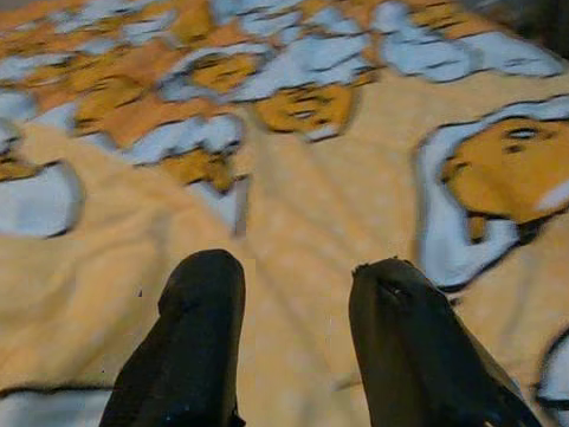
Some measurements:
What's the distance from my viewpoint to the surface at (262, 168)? 46.0 centimetres
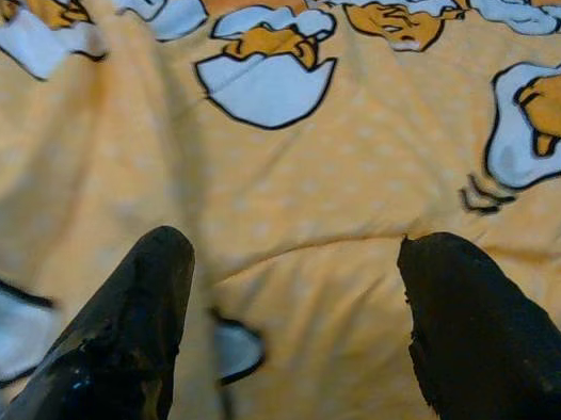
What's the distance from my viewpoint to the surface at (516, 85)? 41.9 centimetres
